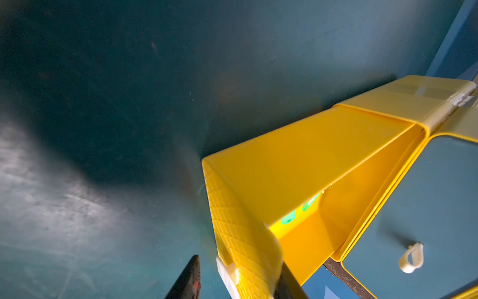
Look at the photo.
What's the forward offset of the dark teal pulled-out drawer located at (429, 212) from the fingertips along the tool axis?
It's 4.0 cm.
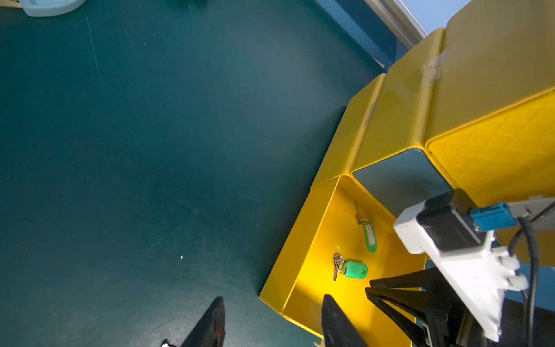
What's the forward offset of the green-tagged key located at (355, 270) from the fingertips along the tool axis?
It's 12.9 cm.
